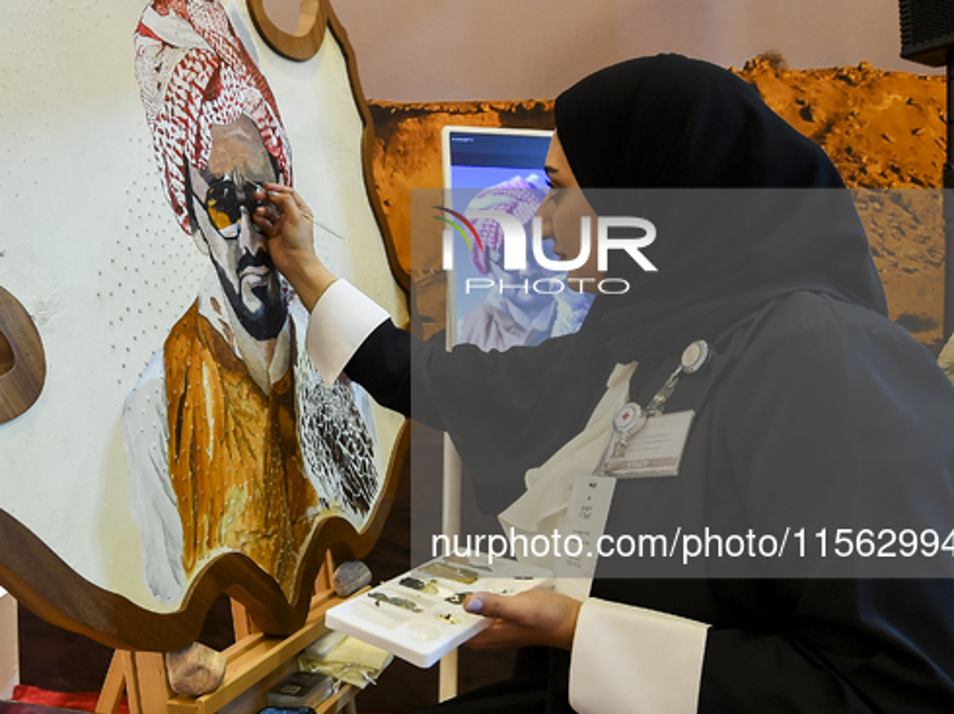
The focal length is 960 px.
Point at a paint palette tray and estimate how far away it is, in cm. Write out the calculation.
Position in the image: (431, 606)
Opposite edges: (330, 627), (550, 572)
Apparent span = sqrt((550 - 330)**2 + (627 - 572)**2) = 227 px
Real span ~ 20.0 cm
Distance = focal length * real span / apparent span = 960 * 20.0 / 227 = 84.6 cm
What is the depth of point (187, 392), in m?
0.87
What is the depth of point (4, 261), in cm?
68.2
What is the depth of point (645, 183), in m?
0.98
